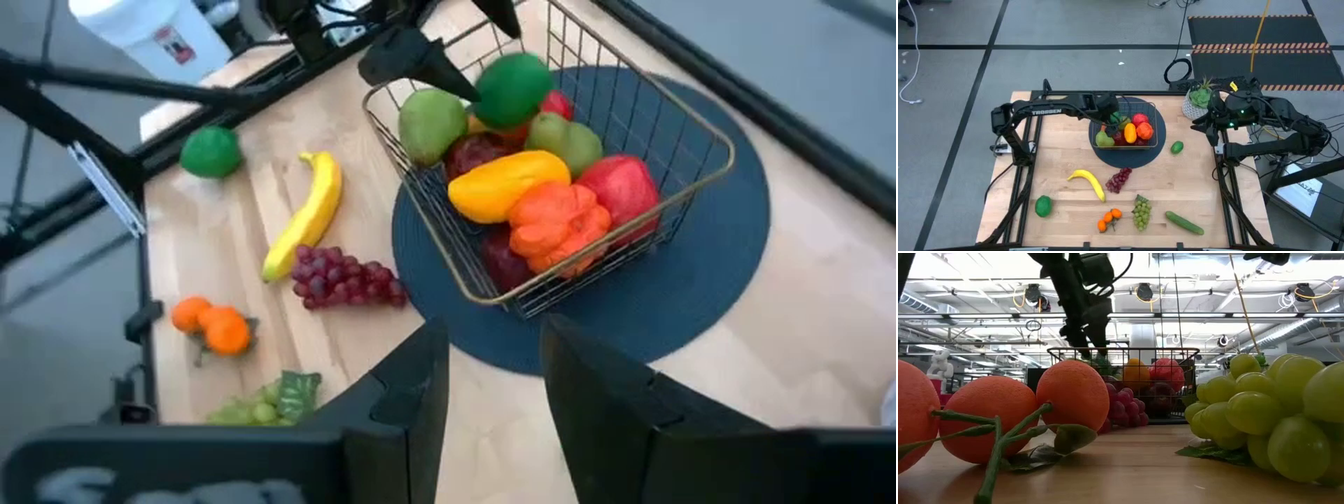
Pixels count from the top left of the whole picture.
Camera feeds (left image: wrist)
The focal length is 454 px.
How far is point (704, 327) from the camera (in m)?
0.38
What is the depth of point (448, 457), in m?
0.40
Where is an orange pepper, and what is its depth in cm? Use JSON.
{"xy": [560, 226], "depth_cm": 34.2}
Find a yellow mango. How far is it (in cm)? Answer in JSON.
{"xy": [508, 184], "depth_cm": 38.5}
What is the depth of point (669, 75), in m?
0.51
